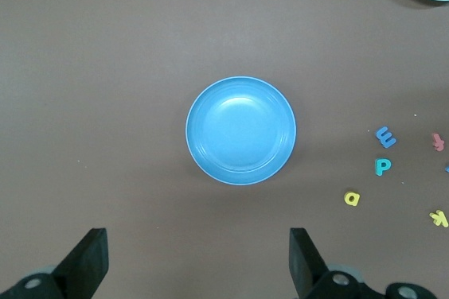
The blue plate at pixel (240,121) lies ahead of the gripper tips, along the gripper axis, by 40.9 centimeters.
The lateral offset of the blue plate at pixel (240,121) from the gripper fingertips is 5.0 centimeters right.
